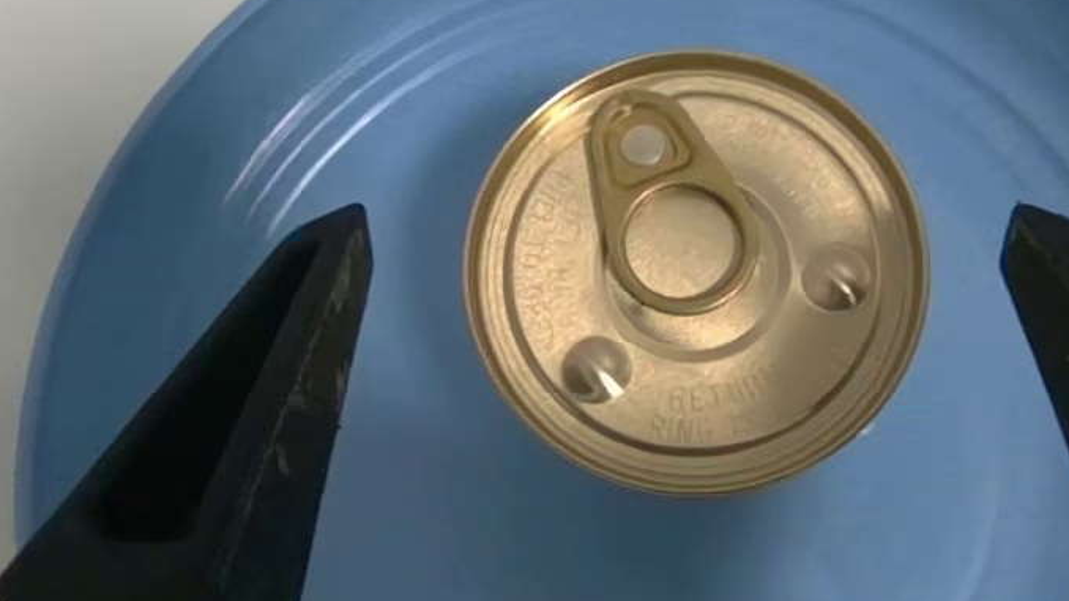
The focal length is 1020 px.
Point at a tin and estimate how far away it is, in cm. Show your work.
Pixel: (699, 240)
Edges: (465, 272), (927, 272)
Span in pixels = 927 - 465 = 462 px
Physical span ≈ 6.8 cm
Distance from the camera = focal length * physical span / span in pixels = 1020 * 6.8 / 462 = 15.0 cm
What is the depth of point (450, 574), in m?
0.18
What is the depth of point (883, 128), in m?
0.19
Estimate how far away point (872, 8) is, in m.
0.19
